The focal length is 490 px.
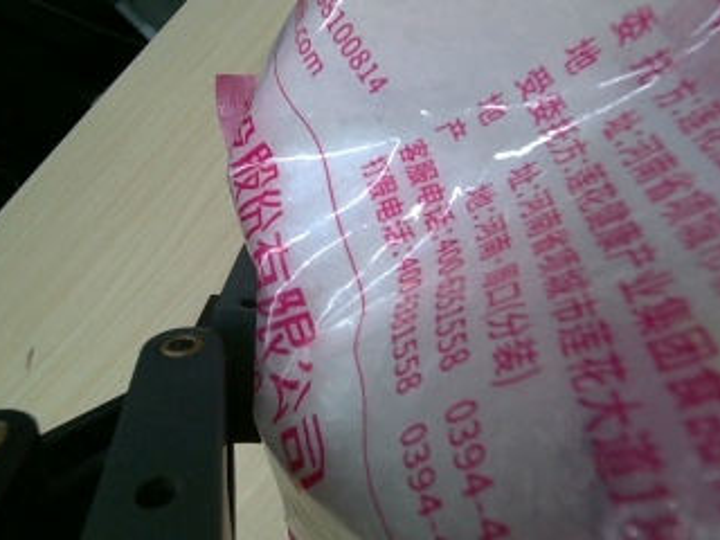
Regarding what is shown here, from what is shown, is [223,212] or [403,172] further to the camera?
[223,212]

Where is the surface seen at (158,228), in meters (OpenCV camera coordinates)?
(-0.122, -0.025, 0.289)

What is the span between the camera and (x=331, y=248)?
0.237 ft

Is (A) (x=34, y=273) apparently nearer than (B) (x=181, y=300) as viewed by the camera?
No

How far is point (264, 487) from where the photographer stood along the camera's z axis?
180 mm

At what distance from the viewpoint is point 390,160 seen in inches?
2.79

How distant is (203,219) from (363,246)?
0.219 metres

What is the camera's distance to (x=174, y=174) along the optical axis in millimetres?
308

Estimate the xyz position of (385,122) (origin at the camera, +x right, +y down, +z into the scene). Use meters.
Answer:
(0.004, -0.021, 0.071)

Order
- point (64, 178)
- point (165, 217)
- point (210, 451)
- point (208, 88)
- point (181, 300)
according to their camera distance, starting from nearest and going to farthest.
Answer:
point (210, 451) → point (181, 300) → point (165, 217) → point (208, 88) → point (64, 178)

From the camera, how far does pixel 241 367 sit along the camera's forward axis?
7.4 cm

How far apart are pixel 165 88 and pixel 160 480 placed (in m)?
0.387

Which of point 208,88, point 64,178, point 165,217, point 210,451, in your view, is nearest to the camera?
point 210,451

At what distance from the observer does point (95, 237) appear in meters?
0.323

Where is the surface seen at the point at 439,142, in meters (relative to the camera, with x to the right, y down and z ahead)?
(0.011, -0.018, 0.069)

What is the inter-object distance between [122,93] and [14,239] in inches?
6.01

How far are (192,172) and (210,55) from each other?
0.383 feet

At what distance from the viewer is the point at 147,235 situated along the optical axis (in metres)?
0.292

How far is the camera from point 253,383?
0.073 meters

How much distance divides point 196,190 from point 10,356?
0.171 m

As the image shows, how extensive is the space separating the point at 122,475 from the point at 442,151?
55 mm

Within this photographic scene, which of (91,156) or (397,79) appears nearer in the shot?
(397,79)

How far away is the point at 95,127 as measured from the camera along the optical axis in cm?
40.9
